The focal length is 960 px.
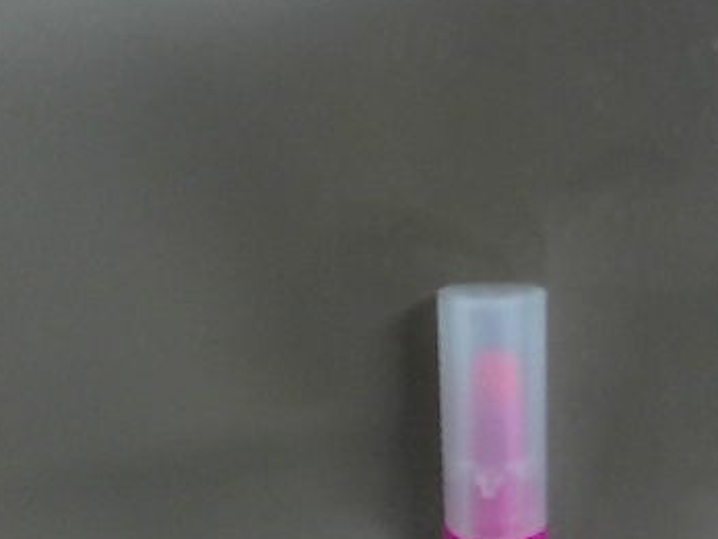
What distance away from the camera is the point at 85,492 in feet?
0.538

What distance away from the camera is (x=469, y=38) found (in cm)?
14.1

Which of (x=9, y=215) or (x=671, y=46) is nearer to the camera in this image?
(x=671, y=46)

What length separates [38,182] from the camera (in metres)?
0.159

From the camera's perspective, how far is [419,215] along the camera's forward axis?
0.478 feet

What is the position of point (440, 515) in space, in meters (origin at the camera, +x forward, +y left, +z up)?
(0.151, -0.013, -0.040)

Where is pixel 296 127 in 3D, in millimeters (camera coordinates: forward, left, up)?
(148, 9, 21)

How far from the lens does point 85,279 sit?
0.159 metres

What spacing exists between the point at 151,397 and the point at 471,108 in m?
0.070

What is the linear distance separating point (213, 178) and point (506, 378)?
0.055 m

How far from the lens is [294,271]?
5.95 inches

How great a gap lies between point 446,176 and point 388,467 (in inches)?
1.85

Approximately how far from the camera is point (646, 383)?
0.141m

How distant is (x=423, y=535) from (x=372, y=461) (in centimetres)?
1.5

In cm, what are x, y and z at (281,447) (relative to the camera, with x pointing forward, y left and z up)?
(15.5, 1.3, -2.9)

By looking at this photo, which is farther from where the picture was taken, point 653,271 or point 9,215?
point 9,215

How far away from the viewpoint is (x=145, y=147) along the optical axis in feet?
0.505

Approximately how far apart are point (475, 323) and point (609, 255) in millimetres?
23

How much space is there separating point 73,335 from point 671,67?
0.102 metres

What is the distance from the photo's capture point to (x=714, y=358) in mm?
139

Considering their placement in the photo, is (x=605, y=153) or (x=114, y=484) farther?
(x=114, y=484)
